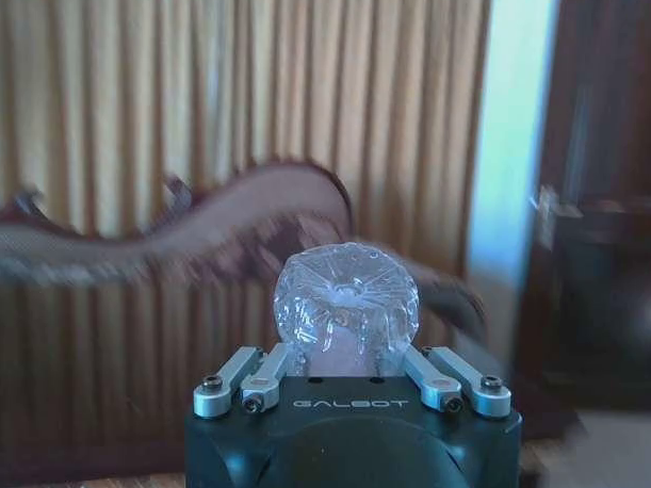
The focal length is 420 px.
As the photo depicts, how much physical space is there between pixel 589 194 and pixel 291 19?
1.677 m

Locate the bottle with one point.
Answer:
(344, 306)

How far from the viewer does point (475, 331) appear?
1.172 m

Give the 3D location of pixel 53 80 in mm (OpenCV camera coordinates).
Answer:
(-1331, -803, 1997)

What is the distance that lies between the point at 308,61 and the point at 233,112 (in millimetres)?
498

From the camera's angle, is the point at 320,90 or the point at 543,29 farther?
the point at 320,90

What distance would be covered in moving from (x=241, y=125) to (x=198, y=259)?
0.978 meters

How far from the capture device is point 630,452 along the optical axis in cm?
153.3

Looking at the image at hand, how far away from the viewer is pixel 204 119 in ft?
7.101

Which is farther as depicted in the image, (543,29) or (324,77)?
(324,77)

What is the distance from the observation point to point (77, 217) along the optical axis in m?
2.109

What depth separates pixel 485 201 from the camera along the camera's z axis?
2085 millimetres

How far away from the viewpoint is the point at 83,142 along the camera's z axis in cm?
206.7

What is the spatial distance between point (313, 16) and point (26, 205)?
5.493ft

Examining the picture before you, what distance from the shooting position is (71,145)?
2.059 metres

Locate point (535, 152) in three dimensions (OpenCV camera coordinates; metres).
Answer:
(0.863, -0.375, 1.725)

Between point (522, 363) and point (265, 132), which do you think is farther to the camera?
point (265, 132)

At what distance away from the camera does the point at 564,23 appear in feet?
5.233
